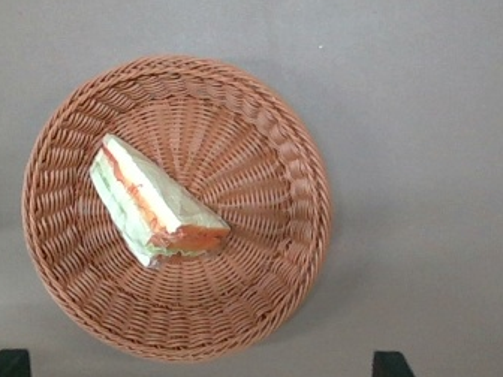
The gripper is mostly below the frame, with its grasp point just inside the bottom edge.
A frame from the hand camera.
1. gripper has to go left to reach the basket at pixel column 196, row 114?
Yes.
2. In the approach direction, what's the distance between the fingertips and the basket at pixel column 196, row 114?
0.423 m.
